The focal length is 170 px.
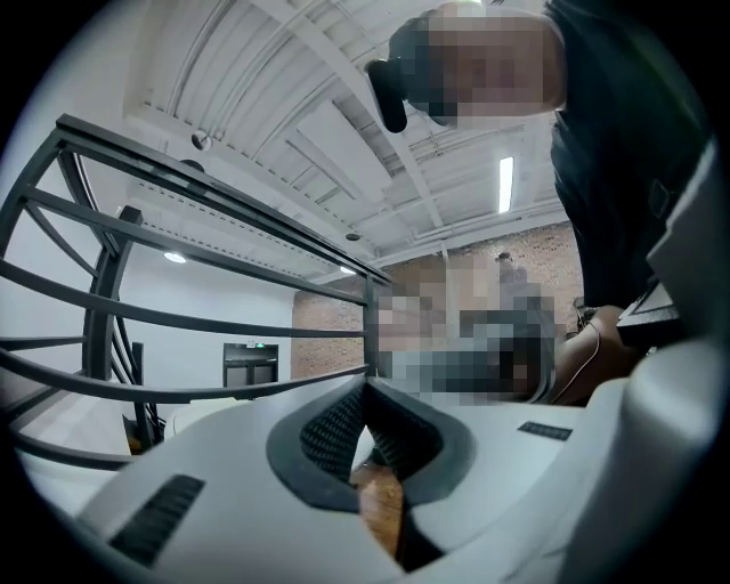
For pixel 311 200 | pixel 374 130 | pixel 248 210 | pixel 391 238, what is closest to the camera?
pixel 248 210

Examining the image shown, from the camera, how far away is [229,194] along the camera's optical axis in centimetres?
41.4

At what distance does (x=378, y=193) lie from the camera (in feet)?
9.095

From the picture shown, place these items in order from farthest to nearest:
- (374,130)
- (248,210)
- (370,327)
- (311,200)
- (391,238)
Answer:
(391,238) > (311,200) > (374,130) > (370,327) > (248,210)

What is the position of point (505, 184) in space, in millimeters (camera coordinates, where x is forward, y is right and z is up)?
(2056, 2257, 1707)

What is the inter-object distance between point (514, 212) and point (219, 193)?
466.6 cm

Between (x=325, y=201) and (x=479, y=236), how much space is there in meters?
3.579

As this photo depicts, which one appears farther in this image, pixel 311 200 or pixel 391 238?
pixel 391 238

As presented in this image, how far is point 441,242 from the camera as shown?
13.066 ft

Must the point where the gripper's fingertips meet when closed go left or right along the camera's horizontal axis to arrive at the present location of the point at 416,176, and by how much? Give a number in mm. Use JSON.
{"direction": "right", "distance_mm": 833}

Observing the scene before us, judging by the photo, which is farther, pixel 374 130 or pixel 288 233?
pixel 374 130

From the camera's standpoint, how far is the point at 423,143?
2.128 metres

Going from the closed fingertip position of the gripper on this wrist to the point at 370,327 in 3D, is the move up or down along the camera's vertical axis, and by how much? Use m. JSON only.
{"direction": "down", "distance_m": 0.166}

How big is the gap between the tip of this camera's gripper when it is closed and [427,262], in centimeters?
456.6

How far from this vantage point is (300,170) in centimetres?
261.2

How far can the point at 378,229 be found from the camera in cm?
423.1

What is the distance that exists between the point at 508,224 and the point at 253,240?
662.2 cm

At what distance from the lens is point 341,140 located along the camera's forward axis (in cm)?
183.0

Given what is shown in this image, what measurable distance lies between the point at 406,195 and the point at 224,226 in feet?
15.224

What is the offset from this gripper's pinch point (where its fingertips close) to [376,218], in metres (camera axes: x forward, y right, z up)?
(3.619, 0.249, 1.677)

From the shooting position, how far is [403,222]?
3.929m

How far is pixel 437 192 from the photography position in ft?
9.656

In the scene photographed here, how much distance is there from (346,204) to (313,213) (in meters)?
0.742

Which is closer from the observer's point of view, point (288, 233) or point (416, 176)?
point (288, 233)

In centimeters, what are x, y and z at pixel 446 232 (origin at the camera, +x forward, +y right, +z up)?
(368.3, 188.0, 134.8)

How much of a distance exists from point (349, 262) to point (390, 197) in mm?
3014

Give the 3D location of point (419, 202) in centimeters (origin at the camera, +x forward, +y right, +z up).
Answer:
(309.8, 105.3, 172.5)
